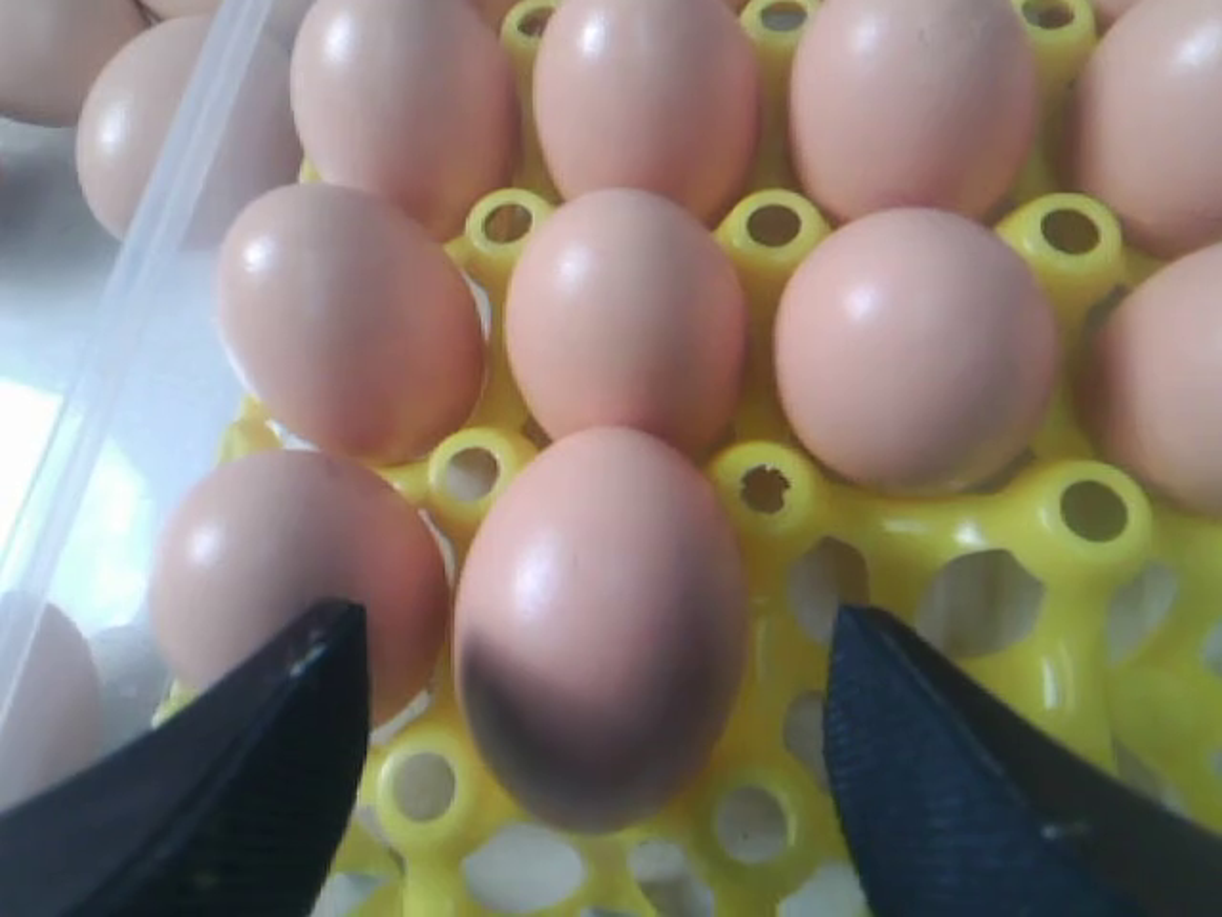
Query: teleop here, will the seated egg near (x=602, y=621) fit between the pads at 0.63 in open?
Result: no
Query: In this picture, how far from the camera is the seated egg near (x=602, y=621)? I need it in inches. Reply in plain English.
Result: Maybe 4.5 in.
